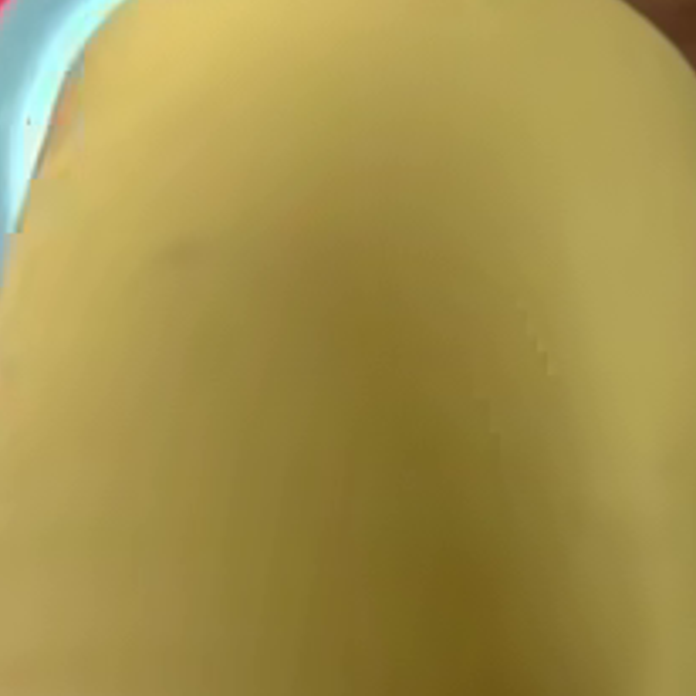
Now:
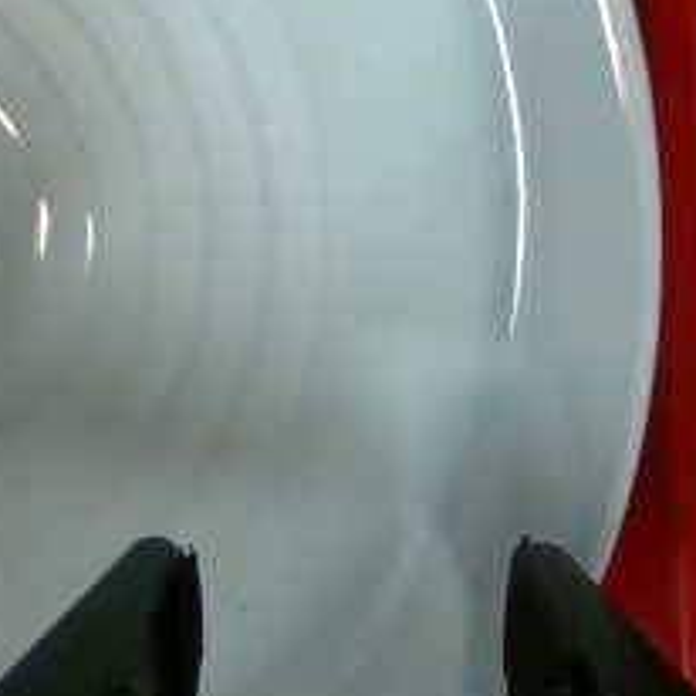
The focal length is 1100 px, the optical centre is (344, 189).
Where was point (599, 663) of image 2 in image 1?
on the gripper
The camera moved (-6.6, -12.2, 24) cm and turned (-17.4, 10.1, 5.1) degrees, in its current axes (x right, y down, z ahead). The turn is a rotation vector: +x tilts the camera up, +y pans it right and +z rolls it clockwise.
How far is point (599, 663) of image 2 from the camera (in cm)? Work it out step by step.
In image 1: it moves with the camera, so can't triangulate
Estimated depth ≈ 6.9 cm
